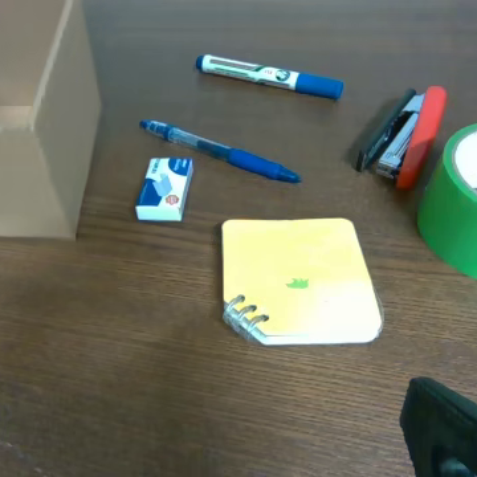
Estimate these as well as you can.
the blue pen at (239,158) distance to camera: 0.318 meters
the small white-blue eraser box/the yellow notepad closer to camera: the yellow notepad
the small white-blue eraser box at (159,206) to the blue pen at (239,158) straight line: 0.075 meters
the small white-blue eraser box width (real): 0.030 meters
